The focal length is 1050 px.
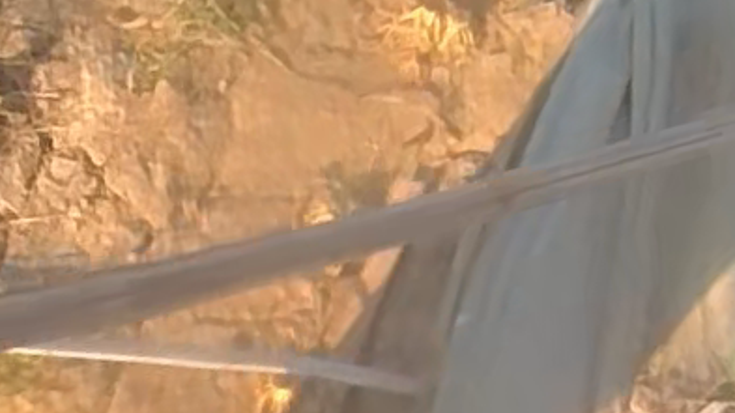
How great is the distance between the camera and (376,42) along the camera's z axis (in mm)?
1567

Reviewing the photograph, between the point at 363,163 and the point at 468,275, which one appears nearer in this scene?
the point at 468,275

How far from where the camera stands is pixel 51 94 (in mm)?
1510

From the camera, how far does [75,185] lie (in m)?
1.467

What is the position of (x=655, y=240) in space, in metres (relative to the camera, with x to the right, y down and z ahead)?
(0.338, 0.039, 1.267)

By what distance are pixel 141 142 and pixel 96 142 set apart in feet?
0.218

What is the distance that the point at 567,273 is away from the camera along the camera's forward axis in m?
1.294

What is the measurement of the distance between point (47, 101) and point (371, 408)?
25.65 inches

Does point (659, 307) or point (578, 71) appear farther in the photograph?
point (578, 71)

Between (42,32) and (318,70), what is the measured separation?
1.390 feet

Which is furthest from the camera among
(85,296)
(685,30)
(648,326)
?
(685,30)

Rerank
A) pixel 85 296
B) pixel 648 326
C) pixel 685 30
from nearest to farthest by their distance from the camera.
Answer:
pixel 85 296 < pixel 648 326 < pixel 685 30

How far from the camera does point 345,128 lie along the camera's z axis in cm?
151.1

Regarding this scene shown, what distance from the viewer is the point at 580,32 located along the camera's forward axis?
145.3cm

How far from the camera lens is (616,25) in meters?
1.444

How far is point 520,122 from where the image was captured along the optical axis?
1.435 metres

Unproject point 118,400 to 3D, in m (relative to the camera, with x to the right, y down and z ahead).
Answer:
(-0.323, 0.252, 1.347)

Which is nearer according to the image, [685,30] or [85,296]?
[85,296]

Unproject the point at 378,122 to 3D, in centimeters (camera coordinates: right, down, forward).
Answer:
(1.5, -12.1, 150.9)

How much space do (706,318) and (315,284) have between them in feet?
1.607

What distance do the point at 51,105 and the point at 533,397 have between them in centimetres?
79.4

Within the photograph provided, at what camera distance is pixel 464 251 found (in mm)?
1331

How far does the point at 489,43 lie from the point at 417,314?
1.415 ft
